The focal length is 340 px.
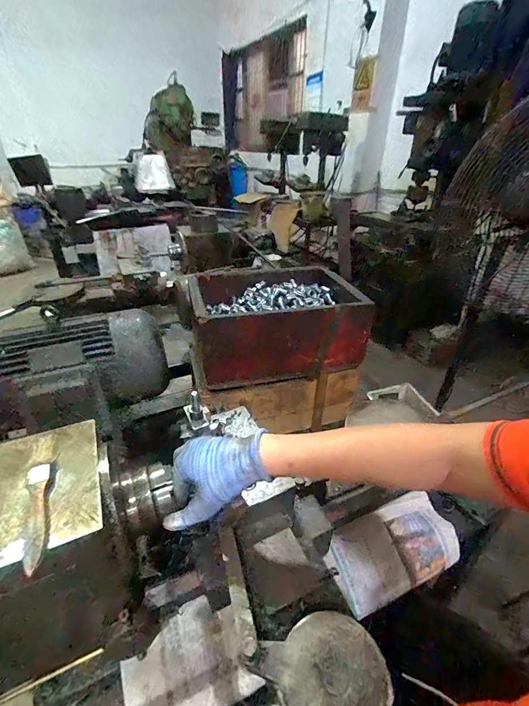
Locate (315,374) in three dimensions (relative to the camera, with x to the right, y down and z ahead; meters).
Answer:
(0.110, 0.046, 0.736)

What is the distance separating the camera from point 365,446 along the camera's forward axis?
0.36 metres

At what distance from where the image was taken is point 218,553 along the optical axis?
1.316ft

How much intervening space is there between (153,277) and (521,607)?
52.97 inches

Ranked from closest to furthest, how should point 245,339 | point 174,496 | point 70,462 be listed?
1. point 70,462
2. point 174,496
3. point 245,339

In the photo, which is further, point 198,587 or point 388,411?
point 388,411

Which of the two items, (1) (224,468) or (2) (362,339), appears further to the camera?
(2) (362,339)

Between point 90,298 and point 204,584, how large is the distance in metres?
1.05

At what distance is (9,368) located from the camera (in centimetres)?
57.0

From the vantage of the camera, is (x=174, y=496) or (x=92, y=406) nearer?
(x=174, y=496)

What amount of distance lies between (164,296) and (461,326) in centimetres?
97.9

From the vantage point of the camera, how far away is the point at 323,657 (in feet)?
1.07

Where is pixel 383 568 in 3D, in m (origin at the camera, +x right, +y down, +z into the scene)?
(0.192, 0.347, 0.548)

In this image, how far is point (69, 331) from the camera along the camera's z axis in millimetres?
629

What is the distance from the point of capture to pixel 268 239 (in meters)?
1.39

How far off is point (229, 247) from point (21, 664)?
48.32 inches

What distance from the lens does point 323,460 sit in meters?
0.37

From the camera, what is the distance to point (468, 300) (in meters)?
0.81

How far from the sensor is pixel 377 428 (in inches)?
14.88

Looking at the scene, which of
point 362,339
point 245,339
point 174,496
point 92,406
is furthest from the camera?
point 362,339

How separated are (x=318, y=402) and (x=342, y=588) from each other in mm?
355

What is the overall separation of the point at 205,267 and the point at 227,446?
1.18 metres

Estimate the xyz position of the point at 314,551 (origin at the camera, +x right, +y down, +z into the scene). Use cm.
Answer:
(6.5, 25.7, 44.1)
